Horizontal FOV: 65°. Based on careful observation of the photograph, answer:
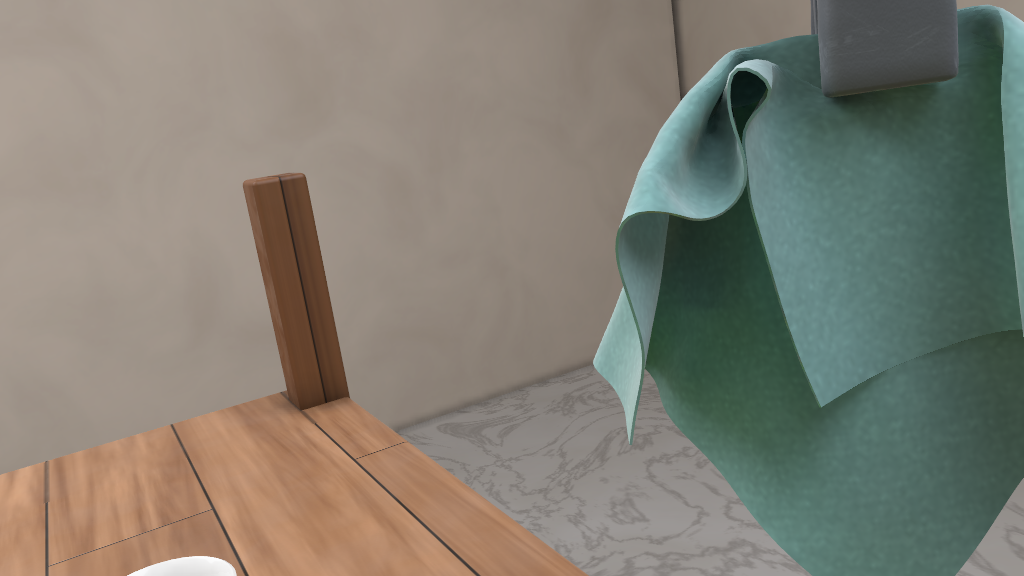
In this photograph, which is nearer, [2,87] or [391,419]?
[2,87]

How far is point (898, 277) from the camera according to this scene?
0.662 ft

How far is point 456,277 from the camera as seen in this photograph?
3.013 metres

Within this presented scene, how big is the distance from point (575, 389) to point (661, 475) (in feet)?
2.688

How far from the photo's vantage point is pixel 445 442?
2802 millimetres

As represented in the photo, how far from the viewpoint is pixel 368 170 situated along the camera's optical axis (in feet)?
9.159

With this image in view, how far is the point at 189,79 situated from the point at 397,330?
1079 millimetres

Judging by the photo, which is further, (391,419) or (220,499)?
(391,419)

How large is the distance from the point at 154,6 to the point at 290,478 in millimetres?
2125

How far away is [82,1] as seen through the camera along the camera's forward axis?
2306 millimetres

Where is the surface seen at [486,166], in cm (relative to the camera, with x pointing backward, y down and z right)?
(-301.8, -45.6, -9.6)

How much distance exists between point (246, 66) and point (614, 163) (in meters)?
1.487

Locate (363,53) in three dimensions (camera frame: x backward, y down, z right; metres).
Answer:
(-2.732, -0.797, -0.505)

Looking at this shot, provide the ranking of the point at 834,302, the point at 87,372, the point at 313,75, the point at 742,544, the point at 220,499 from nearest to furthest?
the point at 834,302
the point at 220,499
the point at 742,544
the point at 87,372
the point at 313,75

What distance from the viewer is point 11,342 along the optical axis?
2323 mm

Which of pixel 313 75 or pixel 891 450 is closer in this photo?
pixel 891 450

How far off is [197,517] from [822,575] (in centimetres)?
60.8

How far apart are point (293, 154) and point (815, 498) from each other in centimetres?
262.1

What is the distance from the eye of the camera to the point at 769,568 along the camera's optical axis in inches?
72.19

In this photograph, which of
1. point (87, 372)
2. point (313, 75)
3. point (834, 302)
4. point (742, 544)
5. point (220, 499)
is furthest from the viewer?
point (313, 75)

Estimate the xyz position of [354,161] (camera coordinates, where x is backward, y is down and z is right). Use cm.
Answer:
(-276.3, -43.5, -54.1)

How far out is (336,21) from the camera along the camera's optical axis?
105.25 inches

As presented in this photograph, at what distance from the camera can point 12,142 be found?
2.264m
